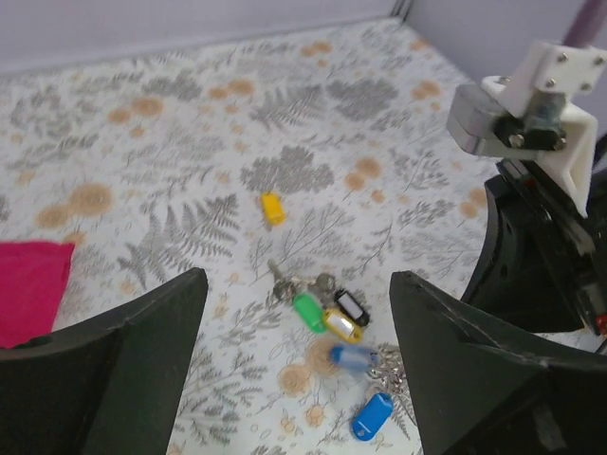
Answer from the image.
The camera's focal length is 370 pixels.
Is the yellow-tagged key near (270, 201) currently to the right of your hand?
No.

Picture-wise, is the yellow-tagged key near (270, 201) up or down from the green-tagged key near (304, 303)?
up

